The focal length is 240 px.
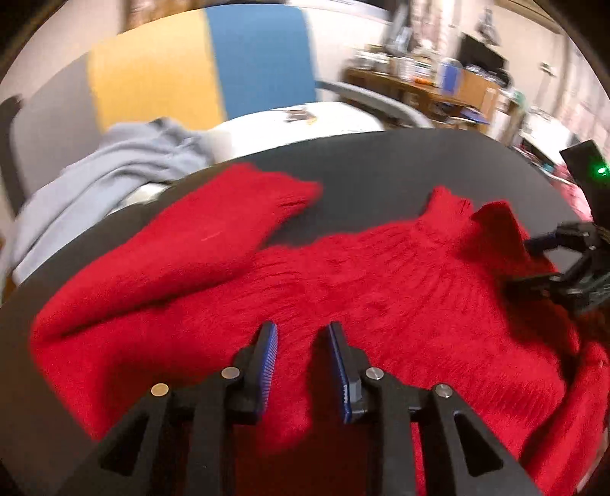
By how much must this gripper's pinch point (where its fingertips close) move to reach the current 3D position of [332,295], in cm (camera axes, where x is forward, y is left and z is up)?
(0.1, -1.9, 1.7)

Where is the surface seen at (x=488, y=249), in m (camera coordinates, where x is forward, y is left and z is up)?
(0.150, -0.159, 0.013)

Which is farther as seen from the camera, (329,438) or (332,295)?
(332,295)

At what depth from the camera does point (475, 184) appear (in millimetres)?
239

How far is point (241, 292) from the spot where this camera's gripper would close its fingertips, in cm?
3.9

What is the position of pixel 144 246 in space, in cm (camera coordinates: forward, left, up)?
(12.6, 10.0, 1.2)

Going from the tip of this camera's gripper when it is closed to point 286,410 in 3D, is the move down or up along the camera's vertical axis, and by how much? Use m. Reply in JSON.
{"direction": "down", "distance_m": 0.029}

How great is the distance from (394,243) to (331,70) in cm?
126.5

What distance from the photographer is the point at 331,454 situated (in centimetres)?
7.5

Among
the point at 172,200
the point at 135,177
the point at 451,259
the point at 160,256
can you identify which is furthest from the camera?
the point at 135,177

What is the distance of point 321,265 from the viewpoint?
0.484 ft

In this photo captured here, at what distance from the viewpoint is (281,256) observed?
15.1cm

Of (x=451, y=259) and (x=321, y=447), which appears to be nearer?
(x=321, y=447)

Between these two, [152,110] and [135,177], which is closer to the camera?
[135,177]

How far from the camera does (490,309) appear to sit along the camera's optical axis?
120 millimetres

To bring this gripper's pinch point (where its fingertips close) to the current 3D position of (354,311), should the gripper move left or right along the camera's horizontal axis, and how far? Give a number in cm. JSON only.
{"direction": "right", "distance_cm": 3.0}

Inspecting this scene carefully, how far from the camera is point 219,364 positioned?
10.1 centimetres

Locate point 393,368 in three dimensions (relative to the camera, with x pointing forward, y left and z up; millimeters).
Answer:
(101, -46, -51)

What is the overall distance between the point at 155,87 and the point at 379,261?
747 mm

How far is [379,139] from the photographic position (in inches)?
11.61

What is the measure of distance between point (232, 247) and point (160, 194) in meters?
0.161

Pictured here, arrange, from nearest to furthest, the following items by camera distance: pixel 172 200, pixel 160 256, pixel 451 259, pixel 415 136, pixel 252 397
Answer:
pixel 252 397
pixel 160 256
pixel 451 259
pixel 172 200
pixel 415 136

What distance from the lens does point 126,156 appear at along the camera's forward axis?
0.383 meters

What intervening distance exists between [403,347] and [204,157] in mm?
624

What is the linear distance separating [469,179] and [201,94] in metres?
0.715

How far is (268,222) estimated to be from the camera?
159 mm

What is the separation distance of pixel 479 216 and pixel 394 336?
0.159 metres
